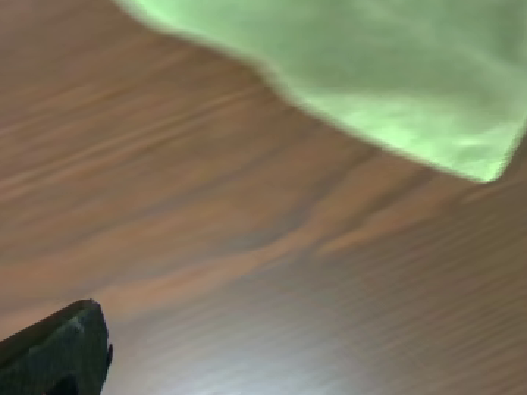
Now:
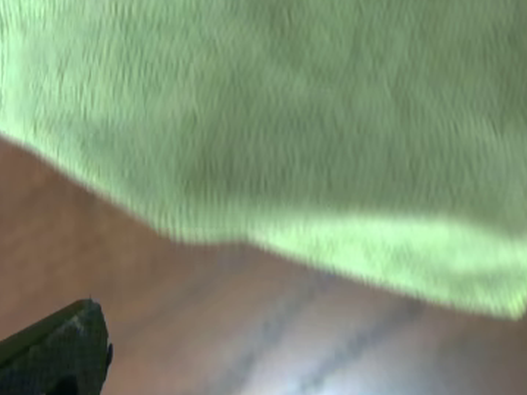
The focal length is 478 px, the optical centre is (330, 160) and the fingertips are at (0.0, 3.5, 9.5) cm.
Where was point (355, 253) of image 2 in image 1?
[392, 130]
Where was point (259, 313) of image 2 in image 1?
[314, 173]
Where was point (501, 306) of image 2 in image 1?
[482, 170]
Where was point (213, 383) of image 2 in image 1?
[275, 223]
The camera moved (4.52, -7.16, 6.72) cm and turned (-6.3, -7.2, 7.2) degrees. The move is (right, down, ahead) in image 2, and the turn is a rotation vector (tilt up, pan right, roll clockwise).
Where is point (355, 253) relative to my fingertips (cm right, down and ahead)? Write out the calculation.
Match in image 1: (392, 130)
Lens distortion: small
Corrected for the turn = (392, 130) rotated by (6.3, 7.2, -7.2) degrees = (448, 64)
Disparity in y = 64 - 253 = -189 px
Pixels from centre = 64 - 160 = -96 px
Depth = (focal length * move down - pixels from centre * move ahead) / disparity = (478 * (-7.16) - (-96) * 6.72) / (-189) = (-3422.48 - (-645.12)) / (-189) = -2777.36 / (-189) = 14.7 cm
Right of the camera = (x - centre x) * depth / focal length = (355 - 330) * 14.7 / 478 = 0.8 cm
Down from the camera = (y - centre y) * depth / focal length = (253 - 160) * 14.7 / 478 = 2.9 cm
Offset = (right, down, depth) - fingertips = (0.8, 2.9, 14.7) - (0.0, 3.5, 9.5) = (0.8, -0.6, 5.2) cm
Is that point where the fingertips would close? no
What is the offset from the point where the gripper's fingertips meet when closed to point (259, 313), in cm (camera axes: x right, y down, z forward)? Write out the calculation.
Match in image 1: (314, 173)
Lens distortion: small
Corrected for the turn = (314, 173) rotated by (6.3, 7.2, -7.2) degrees = (373, 118)
Disparity in y = 118 - 313 = -195 px
Pixels from centre = 118 - 160 = -42 px
Depth = (focal length * move down - pixels from centre * move ahead) / disparity = (478 * (-7.16) - (-42) * 6.72) / (-195) = (-3422.48 - (-282.24)) / (-195) = -3140.24 / (-195) = 16.1 cm
Right of the camera = (x - centre x) * depth / focal length = (259 - 330) * 16.1 / 478 = -2.4 cm
Down from the camera = (y - centre y) * depth / focal length = (313 - 160) * 16.1 / 478 = 5.2 cm
Offset = (right, down, depth) - fingertips = (-2.4, 5.2, 16.1) - (0.0, 3.5, 9.5) = (-2.4, 1.7, 6.6) cm
Is that point where the fingertips would close? no
